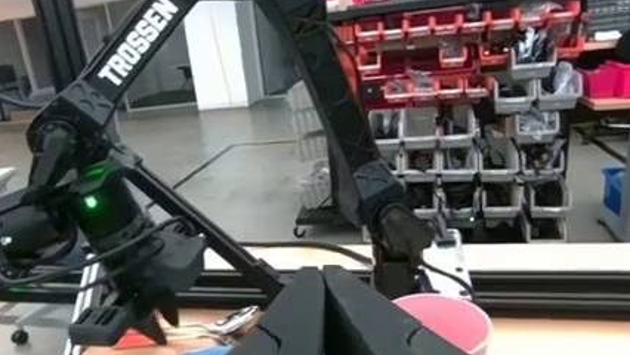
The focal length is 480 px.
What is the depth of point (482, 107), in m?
2.024
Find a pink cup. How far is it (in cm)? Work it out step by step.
Position in the image: (448, 315)
Endpoints: (413, 294), (488, 339)
Span in pixels = √((488 − 413)² + (339 − 294)²) = 87 px
True span ≈ 6.4 cm
Depth = focal length × true span ÷ span in pixels = 480 × 6.4 ÷ 87 = 35.3 cm
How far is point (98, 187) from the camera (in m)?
0.443
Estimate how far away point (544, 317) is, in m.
0.507
